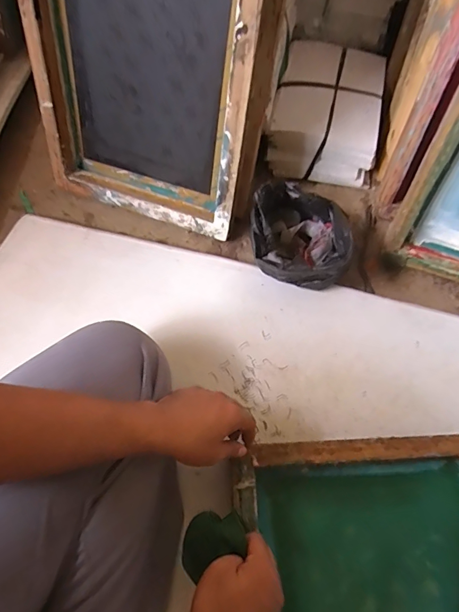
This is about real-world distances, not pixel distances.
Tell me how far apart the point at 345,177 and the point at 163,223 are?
34.9 centimetres

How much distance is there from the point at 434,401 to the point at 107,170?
26.30 inches

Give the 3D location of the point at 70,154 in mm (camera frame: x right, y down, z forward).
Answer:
(-284, -270, 727)

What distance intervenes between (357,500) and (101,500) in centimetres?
32.8

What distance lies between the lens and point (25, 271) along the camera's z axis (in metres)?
0.671

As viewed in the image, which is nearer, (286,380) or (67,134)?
(286,380)

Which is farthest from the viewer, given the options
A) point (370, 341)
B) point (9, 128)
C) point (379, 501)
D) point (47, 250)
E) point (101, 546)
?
point (9, 128)

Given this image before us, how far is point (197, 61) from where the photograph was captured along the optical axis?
0.569 metres

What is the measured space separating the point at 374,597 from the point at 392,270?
46.7 cm

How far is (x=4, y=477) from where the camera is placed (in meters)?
0.358

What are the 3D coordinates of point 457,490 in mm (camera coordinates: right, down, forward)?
(301, 244, 537)

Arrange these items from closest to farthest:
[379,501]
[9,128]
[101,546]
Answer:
[101,546] < [379,501] < [9,128]

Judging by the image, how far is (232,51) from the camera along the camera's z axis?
524 millimetres

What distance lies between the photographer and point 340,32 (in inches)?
32.61

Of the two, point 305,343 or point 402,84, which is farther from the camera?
point 402,84

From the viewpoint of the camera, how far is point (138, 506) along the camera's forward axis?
46.5 centimetres

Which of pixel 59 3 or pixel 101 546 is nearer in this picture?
pixel 101 546

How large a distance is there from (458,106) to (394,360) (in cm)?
35.5

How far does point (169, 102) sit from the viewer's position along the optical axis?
639 millimetres

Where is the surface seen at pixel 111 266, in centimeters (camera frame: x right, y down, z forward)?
(-19.8, -6.6, 68.2)

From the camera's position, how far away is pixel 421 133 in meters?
0.620

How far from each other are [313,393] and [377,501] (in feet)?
0.527

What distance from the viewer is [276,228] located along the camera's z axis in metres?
0.672
